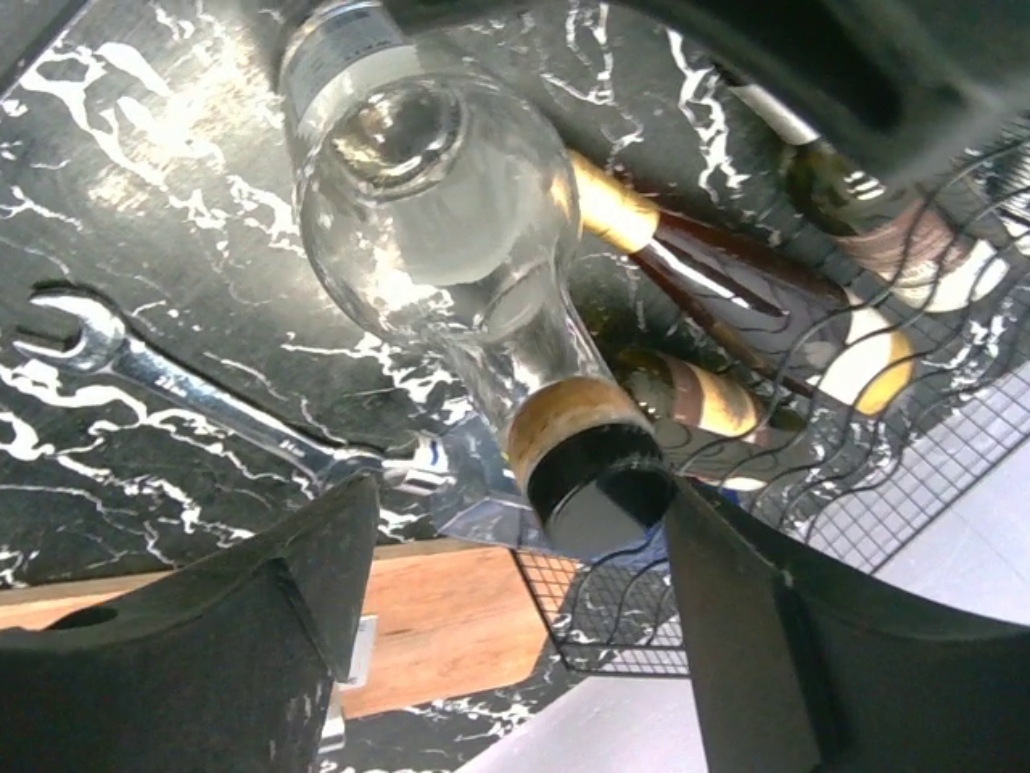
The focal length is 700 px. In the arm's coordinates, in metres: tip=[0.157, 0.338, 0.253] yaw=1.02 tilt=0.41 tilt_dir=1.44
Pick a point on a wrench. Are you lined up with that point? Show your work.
Wrench: at (108, 353)
Going straight down, the gripper lands at: (520, 483)
Error right in the picture ≈ -0.125 m
Error up in the picture ≈ -0.096 m (measured in the arm's xy plane; from this camera angle, the point appears above the landing spot)
Picture right, in the arm's axes = (cos(yaw), sin(yaw)) = (cos(1.02), sin(1.02)) = (0.523, 0.852)
Picture up, in the arm's axes = (-sin(yaw), cos(yaw)) = (-0.852, 0.523)
Move = error right × picture right + error up × picture up = -0.125 × (0.523, 0.852) + (-0.096) × (-0.852, 0.523) = (0.016, -0.157) m
Goal = tip + move = (0.157, 0.338) + (0.016, -0.157) = (0.173, 0.181) m
Distance to move = √(0.016² + (-0.157)²) = 0.158 m
Lined up (within 0.02 m)? 0.158 ≥ 0.02, so no
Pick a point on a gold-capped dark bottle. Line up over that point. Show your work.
Gold-capped dark bottle: at (771, 310)
Going straight down, the gripper lands at: (520, 483)
Error right in the picture ≈ 0.222 m
Error up in the picture ≈ -0.116 m (measured in the arm's xy plane; from this camera angle, the point appears above the landing spot)
Picture right, in the arm's axes = (cos(yaw), sin(yaw)) = (cos(1.02), sin(1.02)) = (0.523, 0.852)
Picture up, in the arm's axes = (-sin(yaw), cos(yaw)) = (-0.852, 0.523)
Move = error right × picture right + error up × picture up = 0.222 × (0.523, 0.852) + (-0.116) × (-0.852, 0.523) = (0.215, 0.128) m
Goal = tip + move = (0.157, 0.338) + (0.215, 0.128) = (0.372, 0.466) m
Distance to move = √(0.215² + 0.128²) = 0.250 m
Lined up before the move (within 0.02 m)? 0.250 ≥ 0.02, so no
